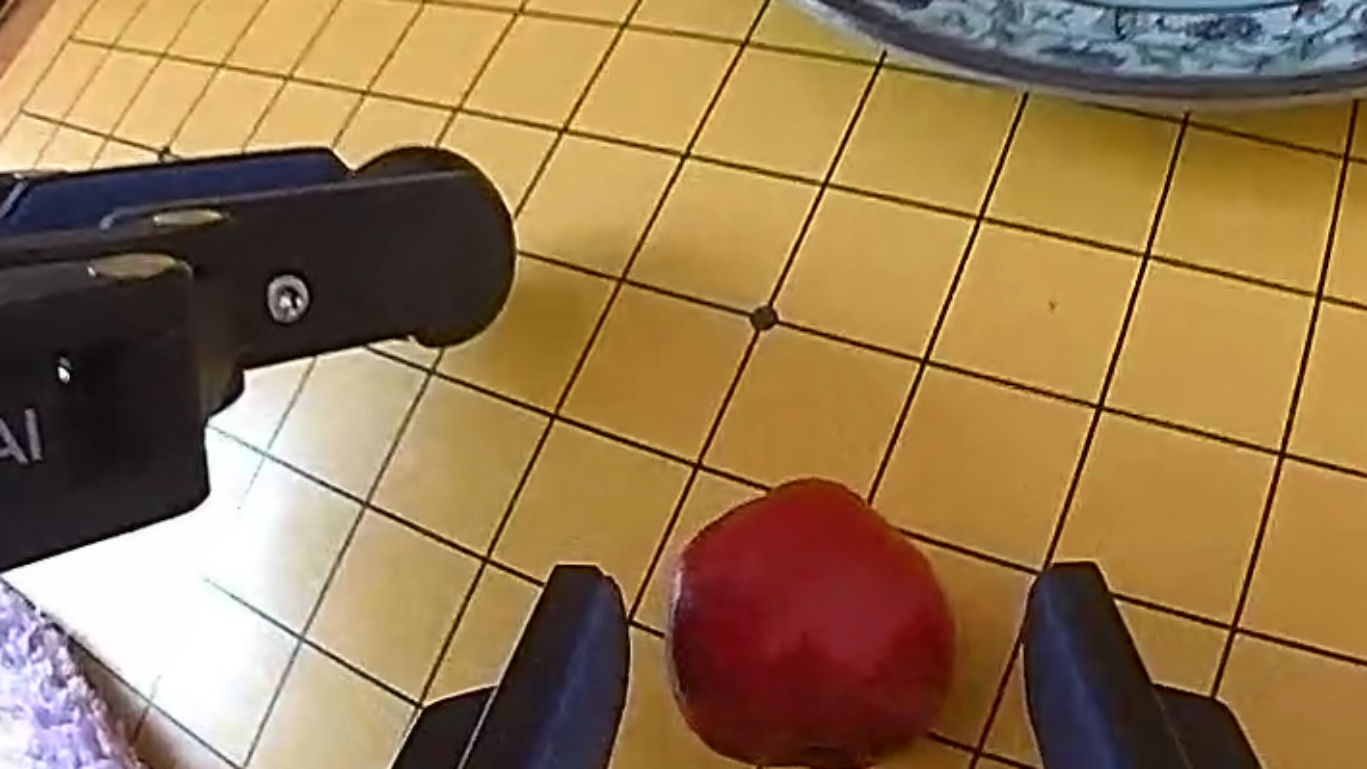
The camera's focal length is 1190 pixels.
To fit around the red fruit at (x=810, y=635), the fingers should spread 2.9 centimeters.
